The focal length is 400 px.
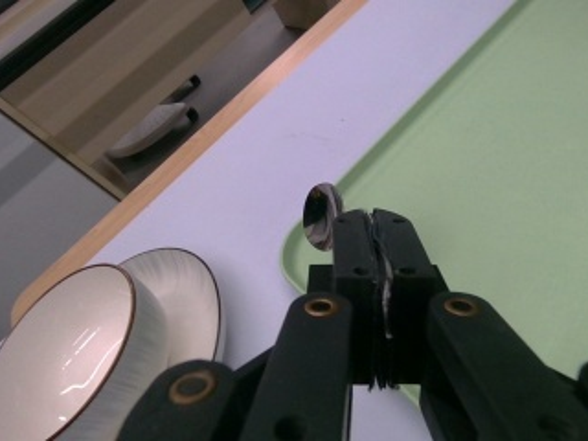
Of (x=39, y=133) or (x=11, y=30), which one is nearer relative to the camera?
(x=11, y=30)

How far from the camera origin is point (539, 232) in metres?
0.214

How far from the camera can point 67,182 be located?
1305mm

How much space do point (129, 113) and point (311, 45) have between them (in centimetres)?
104.1

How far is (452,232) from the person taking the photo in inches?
9.48

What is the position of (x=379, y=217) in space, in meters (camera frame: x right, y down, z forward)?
(0.026, -0.001, 0.120)

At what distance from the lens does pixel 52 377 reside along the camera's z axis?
277 mm

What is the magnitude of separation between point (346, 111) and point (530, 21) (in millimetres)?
172

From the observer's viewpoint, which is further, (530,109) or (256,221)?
(256,221)

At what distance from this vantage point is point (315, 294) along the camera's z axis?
0.077 meters

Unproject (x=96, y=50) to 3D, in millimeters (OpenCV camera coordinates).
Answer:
(-593, -514, 1251)

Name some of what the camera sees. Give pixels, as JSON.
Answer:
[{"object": "spoon", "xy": [320, 215]}]

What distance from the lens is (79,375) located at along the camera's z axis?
283 mm

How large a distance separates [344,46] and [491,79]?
191 mm

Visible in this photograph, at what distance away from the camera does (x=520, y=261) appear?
21.0 cm

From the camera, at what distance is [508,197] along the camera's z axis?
0.773 feet

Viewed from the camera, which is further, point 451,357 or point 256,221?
point 256,221

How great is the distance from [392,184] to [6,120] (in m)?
1.257
